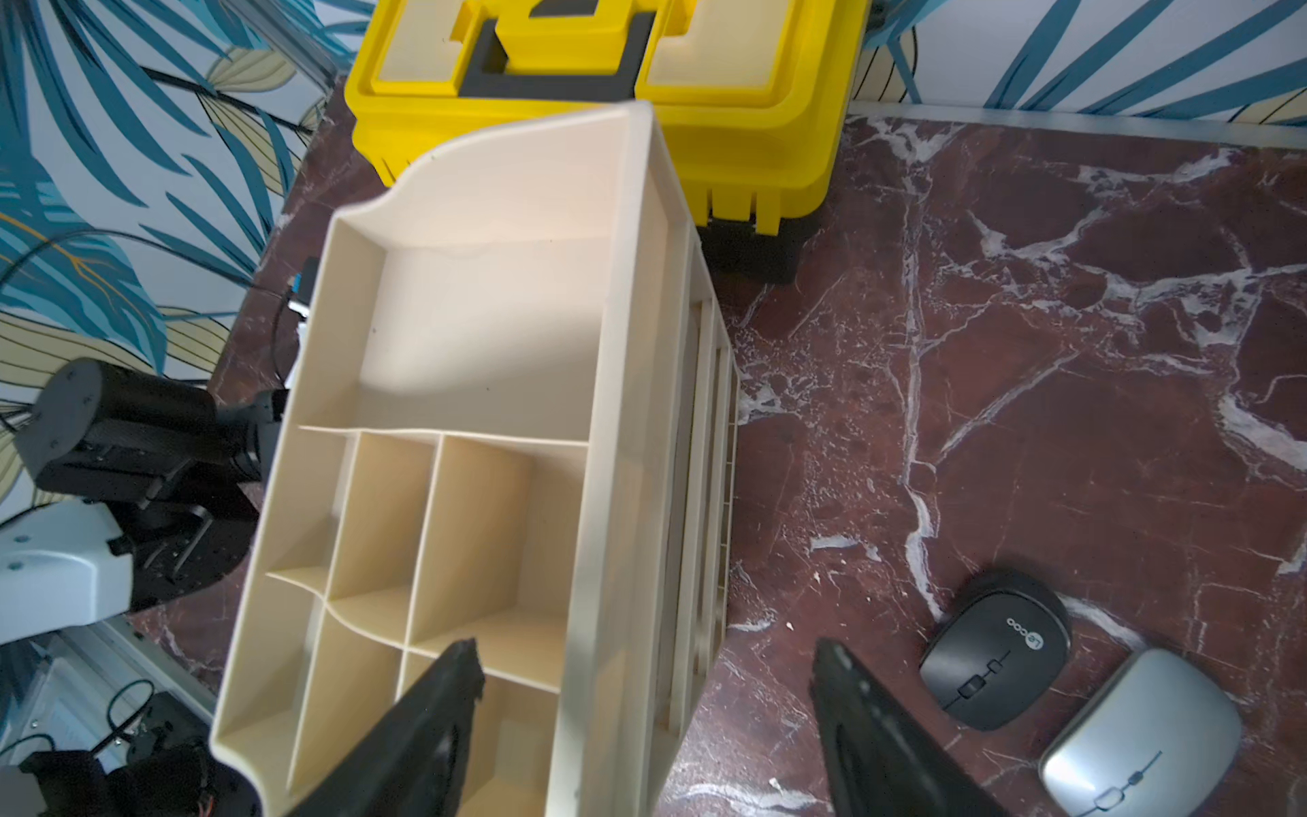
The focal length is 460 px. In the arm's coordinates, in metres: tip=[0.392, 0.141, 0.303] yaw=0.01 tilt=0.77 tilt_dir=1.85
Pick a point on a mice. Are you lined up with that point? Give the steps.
Mice: pixel (1141, 756)
Spot straight below the gripper: (734, 571)
Error right in the image ≈ 0.229 m
Error up in the image ≈ -0.089 m
Image right, in the arm's axes = (cos(yaw), sin(yaw)) = (cos(0.01), sin(0.01)) = (1.000, 0.010)
Image up, in the arm's axes = (-sin(yaw), cos(yaw)) = (-0.010, 1.000)
Move = error right · image right + error up · image up = 0.229 · (1.000, 0.010) + (-0.089) · (-0.010, 1.000) = (0.230, -0.087) m
New position = tip + move = (0.392, 0.141) + (0.230, -0.087) = (0.622, 0.054) m
Length of the move = √(0.230² + (-0.087)²) = 0.246 m
Lined up (within 0.02 m)? 0.246 ≥ 0.02, so no
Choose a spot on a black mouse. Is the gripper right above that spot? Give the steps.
Black mouse: pixel (1001, 648)
Spot straight below the gripper: (734, 571)
Error right in the image ≈ 0.165 m
Error up in the image ≈ -0.038 m
Image right, in the arm's axes = (cos(yaw), sin(yaw)) = (cos(0.01), sin(0.01)) = (1.000, 0.010)
Image up, in the arm's axes = (-sin(yaw), cos(yaw)) = (-0.010, 1.000)
Move = error right · image right + error up · image up = 0.165 · (1.000, 0.010) + (-0.038) · (-0.010, 1.000) = (0.165, -0.036) m
New position = tip + move = (0.392, 0.141) + (0.165, -0.036) = (0.557, 0.105) m
Length of the move = √(0.165² + (-0.036)²) = 0.169 m
Lined up (within 0.02 m)? 0.169 ≥ 0.02, so no
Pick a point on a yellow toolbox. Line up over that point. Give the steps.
Yellow toolbox: pixel (742, 69)
Spot straight below the gripper: (734, 571)
Error right in the image ≈ 0.027 m
Error up in the image ≈ 0.250 m
Image right, in the arm's axes = (cos(yaw), sin(yaw)) = (cos(0.01), sin(0.01)) = (1.000, 0.010)
Image up, in the arm's axes = (-sin(yaw), cos(yaw)) = (-0.010, 1.000)
Move = error right · image right + error up · image up = 0.027 · (1.000, 0.010) + 0.250 · (-0.010, 1.000) = (0.025, 0.250) m
New position = tip + move = (0.392, 0.141) + (0.025, 0.250) = (0.417, 0.391) m
Length of the move = √(0.025² + 0.250²) = 0.251 m
Lined up before moving (within 0.02 m)? 0.251 ≥ 0.02, so no
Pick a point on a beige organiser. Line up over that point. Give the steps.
Beige organiser: pixel (524, 216)
Spot straight below the gripper: (734, 571)
Error right in the image ≈ -0.059 m
Error up in the image ≈ 0.137 m
Image right, in the arm's axes = (cos(yaw), sin(yaw)) = (cos(0.01), sin(0.01)) = (1.000, 0.010)
Image up, in the arm's axes = (-sin(yaw), cos(yaw)) = (-0.010, 1.000)
Move = error right · image right + error up · image up = -0.059 · (1.000, 0.010) + 0.137 · (-0.010, 1.000) = (-0.060, 0.136) m
New position = tip + move = (0.392, 0.141) + (-0.060, 0.136) = (0.332, 0.277) m
Length of the move = √((-0.060)² + 0.136²) = 0.149 m
Lined up before moving (within 0.02 m)? 0.149 ≥ 0.02, so no
